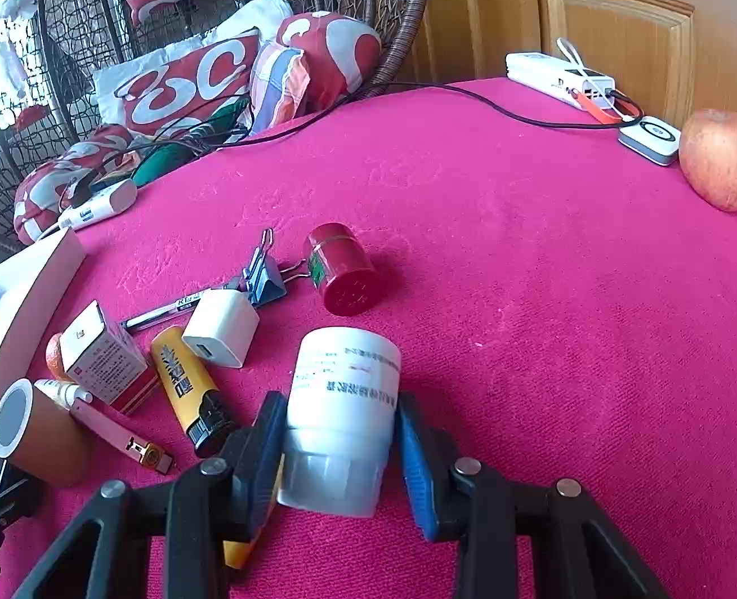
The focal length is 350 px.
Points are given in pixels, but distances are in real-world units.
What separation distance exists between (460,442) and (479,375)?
3.0cm

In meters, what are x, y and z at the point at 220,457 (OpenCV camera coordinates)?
(-0.038, 0.041, 0.078)

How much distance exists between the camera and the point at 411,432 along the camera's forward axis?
0.313 ft

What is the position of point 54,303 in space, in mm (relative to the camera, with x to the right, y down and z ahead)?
(-298, 1, 231)

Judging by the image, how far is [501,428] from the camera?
0.389 feet

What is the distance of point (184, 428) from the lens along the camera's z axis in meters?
0.128

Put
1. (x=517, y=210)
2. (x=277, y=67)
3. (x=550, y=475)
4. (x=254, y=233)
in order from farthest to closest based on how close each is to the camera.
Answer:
(x=277, y=67) > (x=254, y=233) > (x=517, y=210) > (x=550, y=475)

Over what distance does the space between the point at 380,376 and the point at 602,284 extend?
13.0cm

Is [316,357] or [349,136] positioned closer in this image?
[316,357]

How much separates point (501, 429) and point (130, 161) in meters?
0.735

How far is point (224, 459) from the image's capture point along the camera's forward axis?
0.077 metres

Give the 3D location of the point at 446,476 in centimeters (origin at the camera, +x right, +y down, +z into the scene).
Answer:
(2.0, 4.3, 7.6)

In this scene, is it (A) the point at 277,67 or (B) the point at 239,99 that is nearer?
(A) the point at 277,67

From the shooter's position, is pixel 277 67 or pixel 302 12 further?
pixel 302 12

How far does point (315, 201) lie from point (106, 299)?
187 millimetres

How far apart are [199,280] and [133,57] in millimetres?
979

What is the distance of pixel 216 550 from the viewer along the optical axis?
0.050 metres

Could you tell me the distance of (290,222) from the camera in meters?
0.233

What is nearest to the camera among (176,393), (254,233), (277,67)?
(176,393)

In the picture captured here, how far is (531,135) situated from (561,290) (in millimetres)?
186

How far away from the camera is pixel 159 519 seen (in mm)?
58

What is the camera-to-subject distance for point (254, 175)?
300 mm

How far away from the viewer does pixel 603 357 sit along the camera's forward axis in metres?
0.126
